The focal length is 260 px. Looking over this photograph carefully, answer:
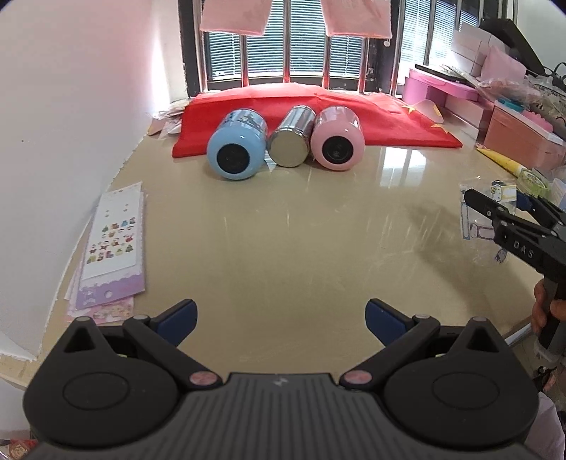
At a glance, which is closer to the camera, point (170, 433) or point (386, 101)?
point (170, 433)

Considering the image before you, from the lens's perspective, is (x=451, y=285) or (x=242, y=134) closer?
(x=451, y=285)

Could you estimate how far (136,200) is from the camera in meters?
0.342

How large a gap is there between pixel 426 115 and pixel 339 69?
34.7 centimetres

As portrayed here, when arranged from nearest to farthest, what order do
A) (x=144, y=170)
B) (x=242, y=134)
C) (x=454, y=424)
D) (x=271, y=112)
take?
(x=454, y=424) → (x=242, y=134) → (x=144, y=170) → (x=271, y=112)

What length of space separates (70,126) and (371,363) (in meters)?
0.423

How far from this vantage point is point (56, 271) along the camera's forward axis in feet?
0.763

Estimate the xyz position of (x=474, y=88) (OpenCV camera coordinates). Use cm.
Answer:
(59.8, -46.6, 55.5)

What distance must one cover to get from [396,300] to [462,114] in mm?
741

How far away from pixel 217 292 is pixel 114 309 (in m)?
0.109

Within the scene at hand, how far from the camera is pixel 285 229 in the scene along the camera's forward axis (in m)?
0.298

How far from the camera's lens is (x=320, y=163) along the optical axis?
0.389m

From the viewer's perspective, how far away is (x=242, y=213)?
0.320m

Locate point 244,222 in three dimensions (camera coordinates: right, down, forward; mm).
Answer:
(-44, -20, 308)

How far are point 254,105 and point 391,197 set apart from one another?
373 millimetres

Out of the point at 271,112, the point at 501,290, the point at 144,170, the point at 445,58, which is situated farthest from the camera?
the point at 445,58

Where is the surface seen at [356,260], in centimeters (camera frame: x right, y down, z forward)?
(7.7, 2.2, 26.6)

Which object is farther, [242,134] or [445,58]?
[445,58]

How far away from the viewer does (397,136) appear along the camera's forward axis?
0.501 meters

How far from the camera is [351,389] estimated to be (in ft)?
0.187

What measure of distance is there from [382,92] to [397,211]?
2.464ft

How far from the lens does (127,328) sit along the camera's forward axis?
82mm

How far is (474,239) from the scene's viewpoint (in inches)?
8.85
